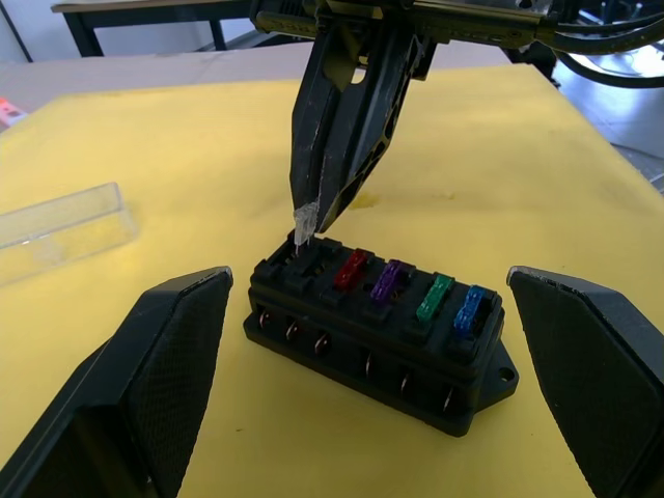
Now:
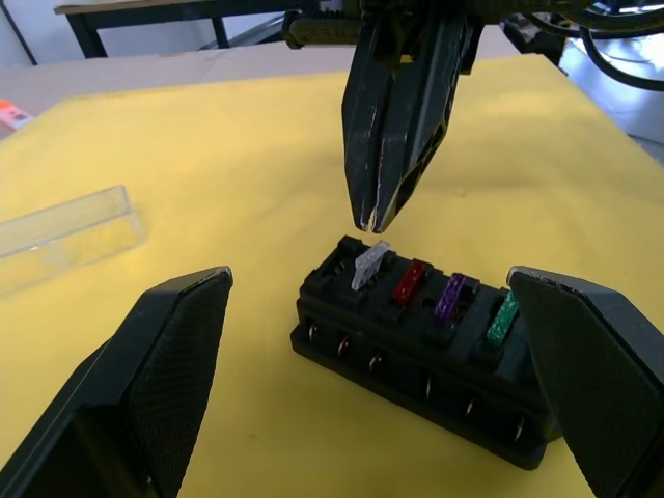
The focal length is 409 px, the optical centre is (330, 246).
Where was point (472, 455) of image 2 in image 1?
[410, 426]
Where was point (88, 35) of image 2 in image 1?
[85, 34]
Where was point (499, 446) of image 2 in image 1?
[432, 418]
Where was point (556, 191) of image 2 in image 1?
[512, 198]
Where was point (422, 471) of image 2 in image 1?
[366, 438]
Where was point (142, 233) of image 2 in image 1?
[131, 229]
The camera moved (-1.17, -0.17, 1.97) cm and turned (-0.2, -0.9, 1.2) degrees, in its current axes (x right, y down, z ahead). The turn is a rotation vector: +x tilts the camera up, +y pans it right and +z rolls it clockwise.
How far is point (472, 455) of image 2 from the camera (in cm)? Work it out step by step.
Same point in image 1: (410, 426)
Lens distortion: small
Without the rotation = (410, 426) rotated by (0.2, 0.9, -1.2) degrees = (420, 423)
Disparity in x = 420 - 472 = -52 px
Pixels from centre = 420 - 330 = 90 px
Depth = (focal length · move right - pixels from centre · move ahead) / disparity = (409 · (-1.17) - 90 · 1.97) / (-52) = (-478.53 - 177.3) / (-52) = -655.83 / (-52) = 12.6 cm
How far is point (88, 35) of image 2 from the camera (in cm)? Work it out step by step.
Same point in image 1: (85, 34)
Lens distortion: small
Without the rotation = (85, 34) rotated by (0.2, 0.9, -1.2) degrees = (89, 39)
Disparity in y = 39 - 35 = 4 px, too small to triangulate
Estimated depth ≈ 102.5 cm
